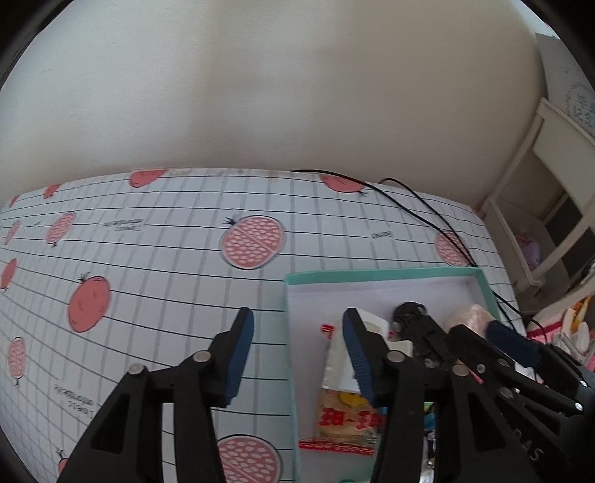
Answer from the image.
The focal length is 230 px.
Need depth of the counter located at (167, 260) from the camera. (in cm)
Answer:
20.4 cm.
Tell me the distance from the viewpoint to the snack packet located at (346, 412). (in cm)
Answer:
12.2 cm.
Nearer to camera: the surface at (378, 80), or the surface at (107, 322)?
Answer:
The surface at (107, 322).
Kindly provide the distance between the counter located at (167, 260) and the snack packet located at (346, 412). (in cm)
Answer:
20.7 cm.
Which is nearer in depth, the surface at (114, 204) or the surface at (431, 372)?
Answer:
The surface at (431, 372).
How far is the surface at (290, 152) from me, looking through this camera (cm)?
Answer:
34.8 cm.
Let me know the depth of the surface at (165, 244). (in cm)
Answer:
21.4 cm.
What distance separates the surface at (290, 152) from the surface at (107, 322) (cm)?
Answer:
34.8 cm.
